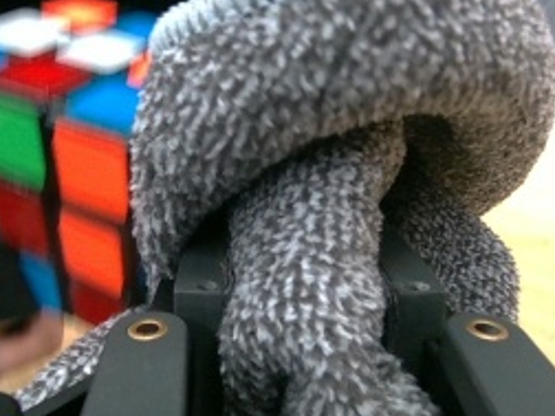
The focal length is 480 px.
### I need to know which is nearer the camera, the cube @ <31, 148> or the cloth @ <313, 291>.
the cloth

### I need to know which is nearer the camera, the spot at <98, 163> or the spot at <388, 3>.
the spot at <388, 3>

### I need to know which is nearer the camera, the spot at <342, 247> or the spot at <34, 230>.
the spot at <342, 247>

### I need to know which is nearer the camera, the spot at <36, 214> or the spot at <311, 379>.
the spot at <311, 379>

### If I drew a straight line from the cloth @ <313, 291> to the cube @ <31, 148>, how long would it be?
7.8 cm

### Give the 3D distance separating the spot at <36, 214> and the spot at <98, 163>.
2.7 cm

